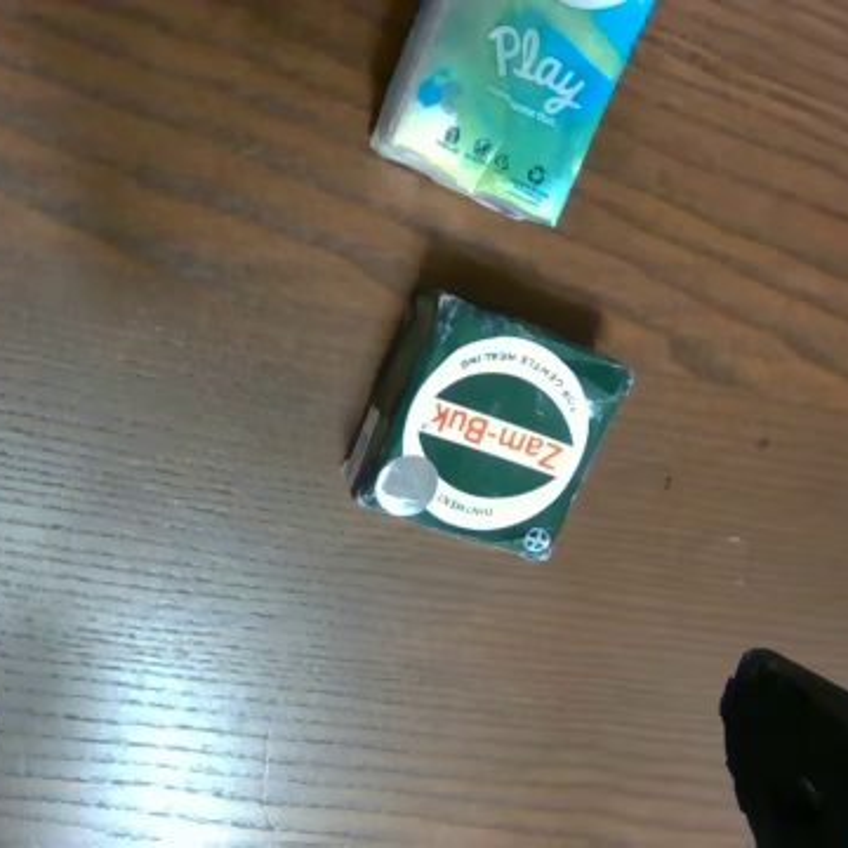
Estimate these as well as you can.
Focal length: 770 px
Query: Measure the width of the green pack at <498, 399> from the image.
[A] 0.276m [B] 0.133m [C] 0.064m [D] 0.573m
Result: C
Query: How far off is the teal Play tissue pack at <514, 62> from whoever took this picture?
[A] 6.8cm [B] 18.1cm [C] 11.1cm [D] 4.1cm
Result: B
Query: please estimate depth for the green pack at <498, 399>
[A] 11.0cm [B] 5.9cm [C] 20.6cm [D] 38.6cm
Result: C
